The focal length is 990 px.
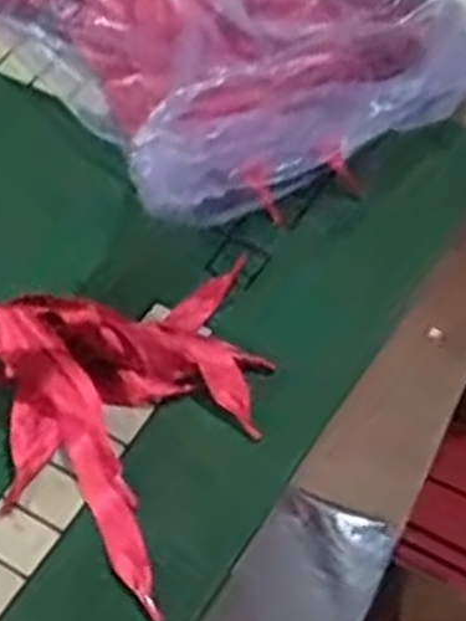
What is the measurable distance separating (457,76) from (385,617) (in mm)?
364

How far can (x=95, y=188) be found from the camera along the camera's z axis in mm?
695

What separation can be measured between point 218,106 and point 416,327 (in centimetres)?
21.0

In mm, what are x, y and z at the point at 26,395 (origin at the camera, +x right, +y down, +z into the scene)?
(-115, 47, 542)

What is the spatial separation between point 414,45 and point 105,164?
0.689 ft

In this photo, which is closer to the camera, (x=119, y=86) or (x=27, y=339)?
(x=27, y=339)

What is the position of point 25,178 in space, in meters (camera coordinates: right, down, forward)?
(-0.145, -0.092, 0.701)

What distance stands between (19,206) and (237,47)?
0.19m

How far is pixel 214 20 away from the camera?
0.67m

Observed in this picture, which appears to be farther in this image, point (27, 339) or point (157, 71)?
point (157, 71)

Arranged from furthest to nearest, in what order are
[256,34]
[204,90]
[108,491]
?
1. [256,34]
2. [204,90]
3. [108,491]

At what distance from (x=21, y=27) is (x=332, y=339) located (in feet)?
1.00

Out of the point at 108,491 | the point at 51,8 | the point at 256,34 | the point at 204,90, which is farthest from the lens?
the point at 51,8

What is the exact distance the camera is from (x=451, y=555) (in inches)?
30.88

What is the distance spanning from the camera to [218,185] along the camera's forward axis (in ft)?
1.83

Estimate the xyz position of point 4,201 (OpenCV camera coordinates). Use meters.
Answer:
(-0.163, -0.077, 0.712)

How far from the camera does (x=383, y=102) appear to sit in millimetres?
611

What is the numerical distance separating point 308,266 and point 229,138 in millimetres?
183

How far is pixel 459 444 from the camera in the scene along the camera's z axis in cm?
83.2

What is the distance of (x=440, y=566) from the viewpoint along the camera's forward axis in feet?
2.56

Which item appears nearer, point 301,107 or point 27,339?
point 27,339

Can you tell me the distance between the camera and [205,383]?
0.55 m

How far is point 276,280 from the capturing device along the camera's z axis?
706mm
